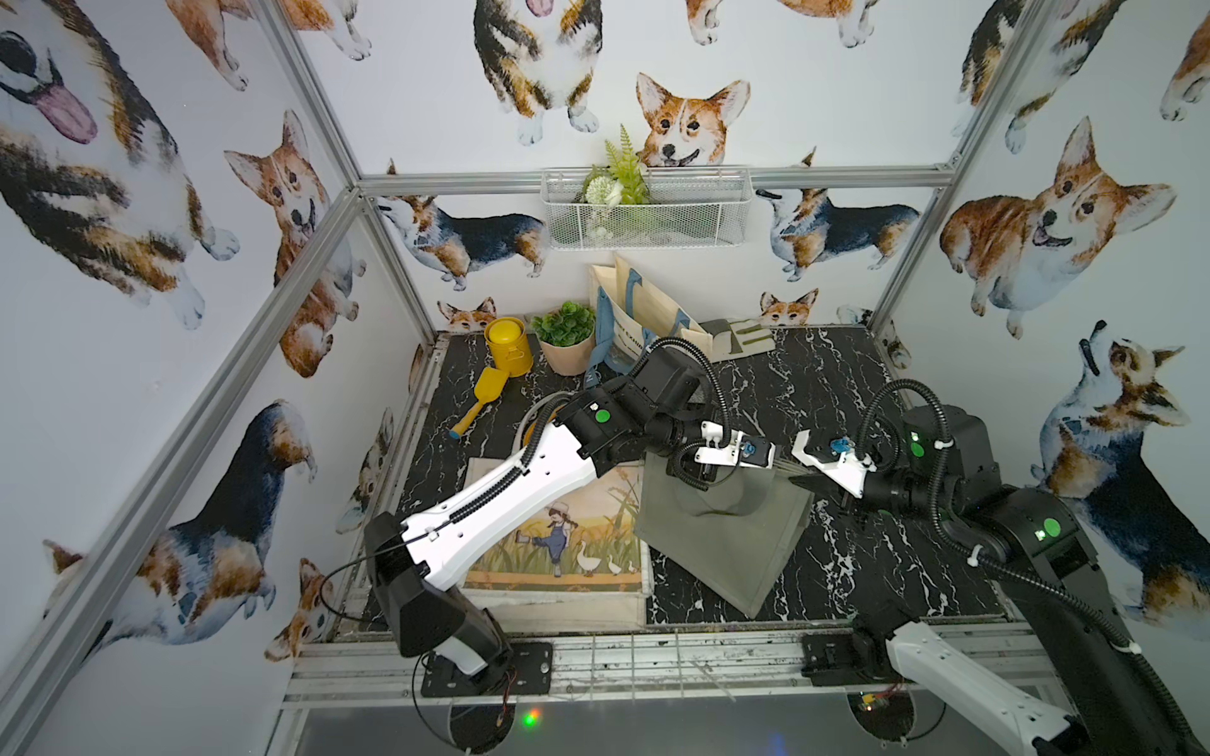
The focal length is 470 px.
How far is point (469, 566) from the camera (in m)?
0.443
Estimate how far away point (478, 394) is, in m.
1.107
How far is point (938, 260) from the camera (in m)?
1.029
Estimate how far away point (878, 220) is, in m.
1.045
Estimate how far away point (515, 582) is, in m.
0.800
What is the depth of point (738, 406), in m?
1.091
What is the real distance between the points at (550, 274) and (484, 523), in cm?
78.9
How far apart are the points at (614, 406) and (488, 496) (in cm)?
15.3
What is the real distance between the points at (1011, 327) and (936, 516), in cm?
59.3
